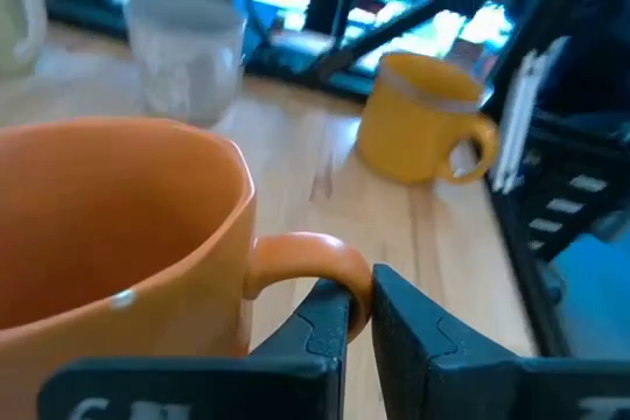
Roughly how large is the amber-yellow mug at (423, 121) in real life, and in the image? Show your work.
True span ≈ 12.9 cm
Edge pixels: (367, 103), (497, 146)
Apparent span = √((497 - 367)² + (146 - 103)²) = 137 px
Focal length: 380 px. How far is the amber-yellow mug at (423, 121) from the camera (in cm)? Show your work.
Depth = focal length · true span / apparent span = 380 · 12.9 / 137 = 35.8 cm
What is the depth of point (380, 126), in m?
0.365
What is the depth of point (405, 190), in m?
0.384
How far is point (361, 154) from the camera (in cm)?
40.4
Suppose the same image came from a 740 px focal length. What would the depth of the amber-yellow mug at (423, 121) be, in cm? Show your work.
Depth = focal length · true span / apparent span = 740 · 12.9 / 137 = 69.7 cm
